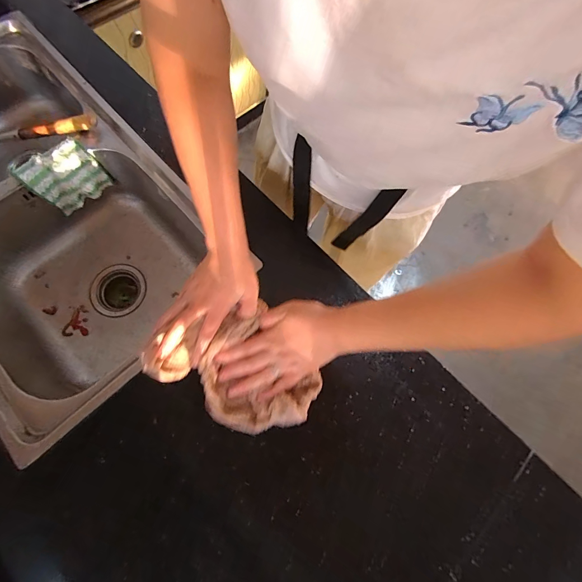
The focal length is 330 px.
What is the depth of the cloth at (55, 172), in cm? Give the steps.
Edges: (32, 153), (76, 211)
Physical size ≈ 13.4 cm
Size in pixels = √((76 - 32)² + (211 - 153)²) = 73 px
Distance = focal length × physical size / size in pixels = 330 × 13.4 / 73 = 60.6 cm
